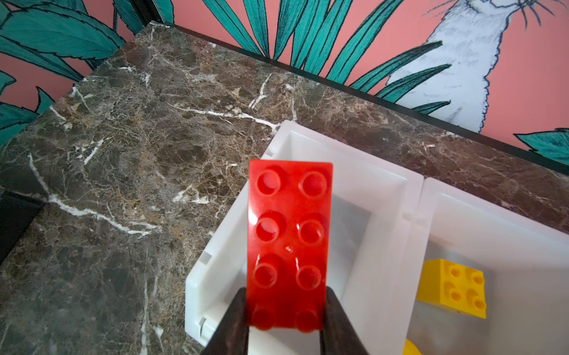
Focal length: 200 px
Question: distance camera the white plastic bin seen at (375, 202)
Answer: approximately 19.4 cm

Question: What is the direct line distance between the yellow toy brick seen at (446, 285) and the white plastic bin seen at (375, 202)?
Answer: approximately 7.8 cm

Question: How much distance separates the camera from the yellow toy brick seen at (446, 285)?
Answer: approximately 15.3 cm

